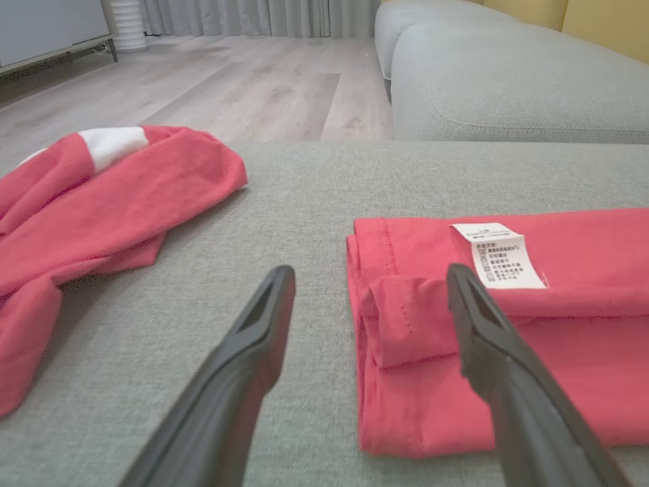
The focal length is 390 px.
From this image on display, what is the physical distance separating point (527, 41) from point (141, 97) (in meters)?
1.688

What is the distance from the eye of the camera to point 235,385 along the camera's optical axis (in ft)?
0.238

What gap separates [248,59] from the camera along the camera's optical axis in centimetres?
257.8

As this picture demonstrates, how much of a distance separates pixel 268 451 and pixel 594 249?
0.175 m

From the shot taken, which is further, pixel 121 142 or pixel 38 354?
pixel 121 142

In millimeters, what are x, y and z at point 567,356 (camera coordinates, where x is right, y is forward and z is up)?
(98, 146, -46)

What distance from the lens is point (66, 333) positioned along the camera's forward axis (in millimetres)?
190

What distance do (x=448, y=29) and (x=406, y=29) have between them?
361 mm

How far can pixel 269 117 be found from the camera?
1.586 m

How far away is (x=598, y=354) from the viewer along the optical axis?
5.63 inches

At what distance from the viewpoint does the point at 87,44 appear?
2.298 meters

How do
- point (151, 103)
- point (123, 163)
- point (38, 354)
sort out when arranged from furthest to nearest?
point (151, 103), point (123, 163), point (38, 354)

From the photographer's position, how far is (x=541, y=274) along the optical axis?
165 millimetres

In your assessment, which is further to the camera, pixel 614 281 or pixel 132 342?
pixel 132 342

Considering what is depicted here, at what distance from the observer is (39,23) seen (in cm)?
195.8

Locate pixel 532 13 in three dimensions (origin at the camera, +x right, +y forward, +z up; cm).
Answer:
(85.2, 149.0, 94.7)

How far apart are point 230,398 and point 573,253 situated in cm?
17.6

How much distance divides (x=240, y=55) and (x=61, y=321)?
9.274ft

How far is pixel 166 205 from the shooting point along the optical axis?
0.236 meters

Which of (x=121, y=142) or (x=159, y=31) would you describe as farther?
(x=159, y=31)

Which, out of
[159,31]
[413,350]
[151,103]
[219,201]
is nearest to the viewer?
[413,350]

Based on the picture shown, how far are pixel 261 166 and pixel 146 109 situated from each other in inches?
65.44

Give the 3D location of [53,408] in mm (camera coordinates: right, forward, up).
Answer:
(-106, 161, -65)
